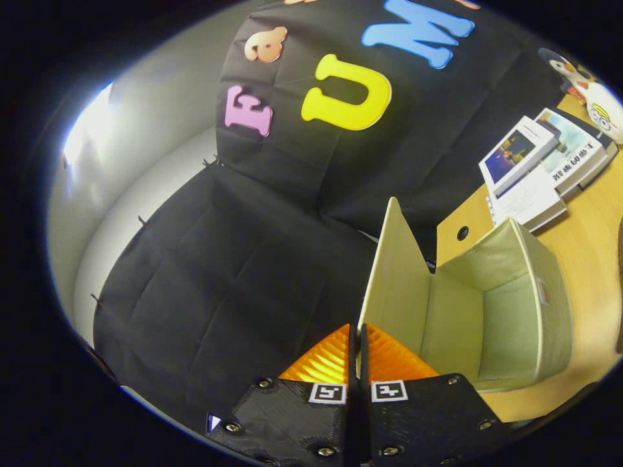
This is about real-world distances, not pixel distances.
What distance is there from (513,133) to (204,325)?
1227 millimetres

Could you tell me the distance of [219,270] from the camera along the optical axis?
32.76 inches

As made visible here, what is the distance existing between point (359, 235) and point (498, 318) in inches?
31.99

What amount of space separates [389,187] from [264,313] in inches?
30.32

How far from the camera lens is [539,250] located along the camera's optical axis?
166 millimetres

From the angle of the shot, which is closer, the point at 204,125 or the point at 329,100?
the point at 329,100

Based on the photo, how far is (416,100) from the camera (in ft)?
1.65

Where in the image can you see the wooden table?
[592, 259]

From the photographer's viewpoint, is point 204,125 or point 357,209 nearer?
point 357,209

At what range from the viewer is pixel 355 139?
2.415ft

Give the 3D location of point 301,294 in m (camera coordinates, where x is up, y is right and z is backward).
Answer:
(-0.279, -0.048, -0.824)

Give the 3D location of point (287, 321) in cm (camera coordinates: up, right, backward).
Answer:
(-37.9, -10.5, -75.1)

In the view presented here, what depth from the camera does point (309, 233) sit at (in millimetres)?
1003

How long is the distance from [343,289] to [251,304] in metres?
0.39

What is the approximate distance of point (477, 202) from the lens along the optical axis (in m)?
0.54

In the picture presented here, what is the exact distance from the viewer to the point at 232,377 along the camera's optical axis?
22.67 inches

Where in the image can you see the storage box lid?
[390,272]

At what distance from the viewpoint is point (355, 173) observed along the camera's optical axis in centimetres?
86.0

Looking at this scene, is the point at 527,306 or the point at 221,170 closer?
the point at 527,306
